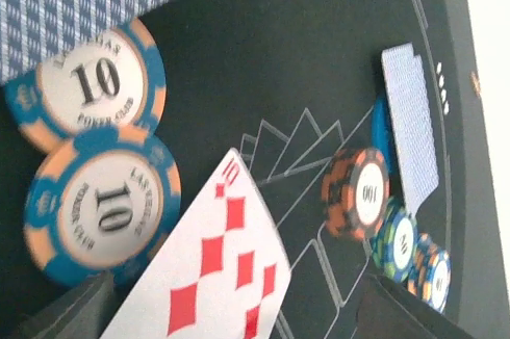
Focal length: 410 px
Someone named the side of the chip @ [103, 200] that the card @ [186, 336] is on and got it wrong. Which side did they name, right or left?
Left
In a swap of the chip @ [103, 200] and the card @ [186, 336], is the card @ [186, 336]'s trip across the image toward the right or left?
Left
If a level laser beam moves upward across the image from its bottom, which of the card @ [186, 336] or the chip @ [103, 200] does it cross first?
The card
